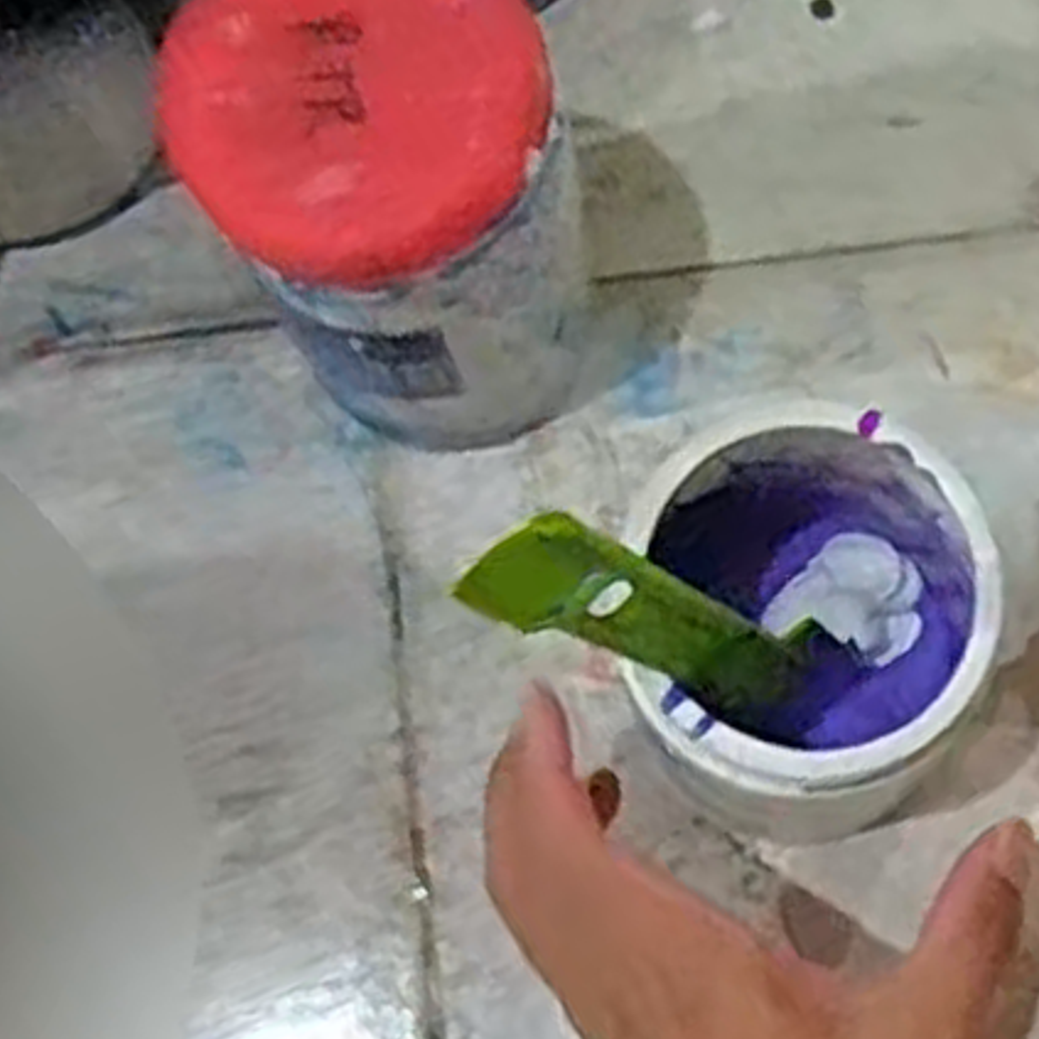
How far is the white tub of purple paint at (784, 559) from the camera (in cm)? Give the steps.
Edges: (811, 402), (811, 842)
Physical size ≈ 12.7 cm
Size in pixels = 842 - 402 = 440 px
Focal length ≈ 1670 px
Distance from the camera = focal length · physical size / size in pixels = 1670 · 12.7 / 440 = 48.2 cm
